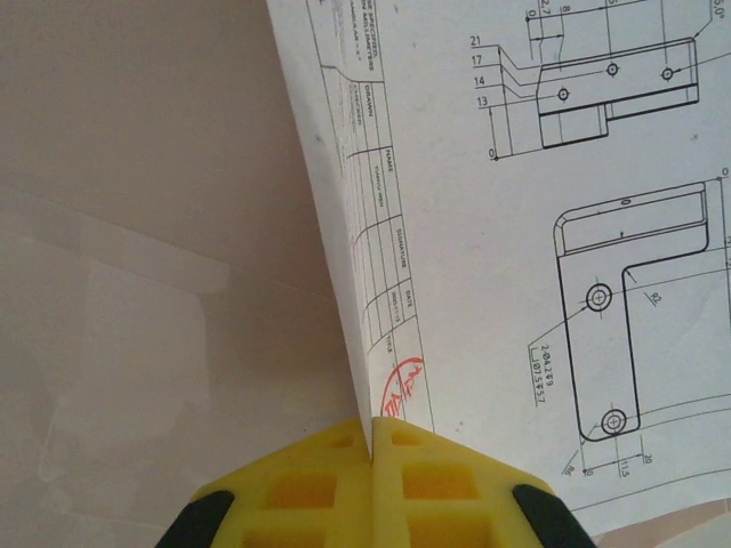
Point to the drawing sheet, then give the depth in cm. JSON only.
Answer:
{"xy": [514, 285], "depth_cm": 12.5}

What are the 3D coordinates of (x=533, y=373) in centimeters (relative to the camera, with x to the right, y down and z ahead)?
(4.9, 2.9, 13.1)

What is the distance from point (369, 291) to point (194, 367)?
0.05 m

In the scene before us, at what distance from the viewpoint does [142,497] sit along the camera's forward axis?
12.5cm

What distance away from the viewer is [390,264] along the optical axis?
11.8 centimetres

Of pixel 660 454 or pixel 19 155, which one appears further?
pixel 660 454

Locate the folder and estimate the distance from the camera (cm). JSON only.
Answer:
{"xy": [486, 251], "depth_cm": 12.2}

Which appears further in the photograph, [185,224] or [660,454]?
[660,454]

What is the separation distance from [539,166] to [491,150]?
1.4 centimetres

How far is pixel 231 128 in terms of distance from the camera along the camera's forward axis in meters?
0.11

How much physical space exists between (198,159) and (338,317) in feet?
0.18

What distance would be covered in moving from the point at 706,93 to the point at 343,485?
141 millimetres

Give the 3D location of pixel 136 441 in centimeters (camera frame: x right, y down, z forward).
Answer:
(-6.3, 4.6, 12.2)

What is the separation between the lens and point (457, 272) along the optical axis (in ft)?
0.40

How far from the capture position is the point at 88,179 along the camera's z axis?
10.9 cm

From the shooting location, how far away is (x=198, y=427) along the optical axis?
12.4 centimetres

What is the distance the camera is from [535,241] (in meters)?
0.12

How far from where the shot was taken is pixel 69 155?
107mm
